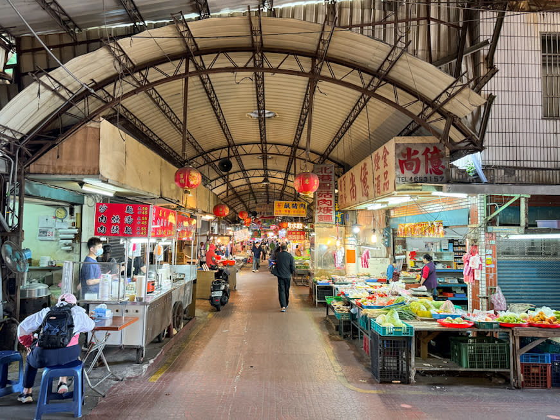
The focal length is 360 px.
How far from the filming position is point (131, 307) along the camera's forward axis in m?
6.07

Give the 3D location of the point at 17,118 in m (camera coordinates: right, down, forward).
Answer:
(-4.69, -1.64, 6.34)

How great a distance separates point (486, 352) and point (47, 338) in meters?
5.94

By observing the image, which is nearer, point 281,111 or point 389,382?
point 389,382

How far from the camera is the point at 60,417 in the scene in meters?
4.14

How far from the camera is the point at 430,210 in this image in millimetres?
10121

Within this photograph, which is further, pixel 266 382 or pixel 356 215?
pixel 356 215

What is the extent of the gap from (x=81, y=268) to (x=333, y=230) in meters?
8.78

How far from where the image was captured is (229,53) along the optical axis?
313 inches

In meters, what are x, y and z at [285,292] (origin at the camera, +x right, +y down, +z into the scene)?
(0.16, 2.54, 10.92)

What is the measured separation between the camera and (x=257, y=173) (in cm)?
2209

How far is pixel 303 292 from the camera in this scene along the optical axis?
15032 millimetres

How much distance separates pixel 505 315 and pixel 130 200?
377 inches

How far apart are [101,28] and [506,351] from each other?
9154mm

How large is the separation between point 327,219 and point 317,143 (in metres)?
3.47

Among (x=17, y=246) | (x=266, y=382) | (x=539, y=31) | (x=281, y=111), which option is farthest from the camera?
(x=281, y=111)

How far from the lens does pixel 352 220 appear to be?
45.5ft

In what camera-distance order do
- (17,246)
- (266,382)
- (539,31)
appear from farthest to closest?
(539,31) → (17,246) → (266,382)

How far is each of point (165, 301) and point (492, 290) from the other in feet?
22.0

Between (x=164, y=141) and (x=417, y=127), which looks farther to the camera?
(x=164, y=141)

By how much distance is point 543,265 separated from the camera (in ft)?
25.8

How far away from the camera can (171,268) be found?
875cm

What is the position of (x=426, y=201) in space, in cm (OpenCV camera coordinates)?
(406, -22, 989)
